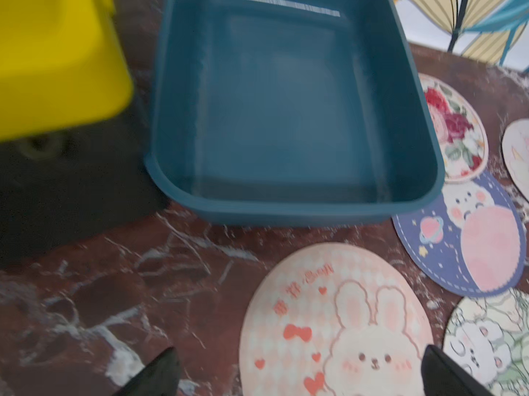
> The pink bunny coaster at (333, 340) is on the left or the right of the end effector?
right
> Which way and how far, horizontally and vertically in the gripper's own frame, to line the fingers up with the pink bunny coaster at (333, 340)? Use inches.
right: 1.2 and down: 4.0
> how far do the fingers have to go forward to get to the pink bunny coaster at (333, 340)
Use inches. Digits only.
3.4
